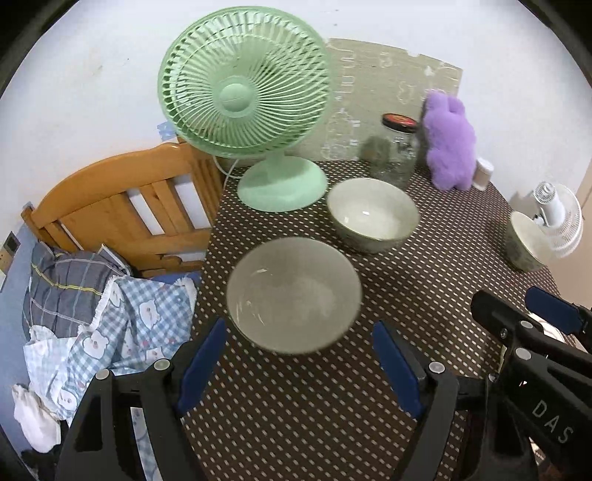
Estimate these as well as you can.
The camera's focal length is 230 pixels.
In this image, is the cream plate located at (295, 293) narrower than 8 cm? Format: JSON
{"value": false}
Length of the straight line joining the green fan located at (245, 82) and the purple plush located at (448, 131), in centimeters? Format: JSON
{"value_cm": 40.2}
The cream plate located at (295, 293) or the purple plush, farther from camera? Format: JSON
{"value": "purple plush"}
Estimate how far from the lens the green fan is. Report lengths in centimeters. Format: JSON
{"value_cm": 17.6}
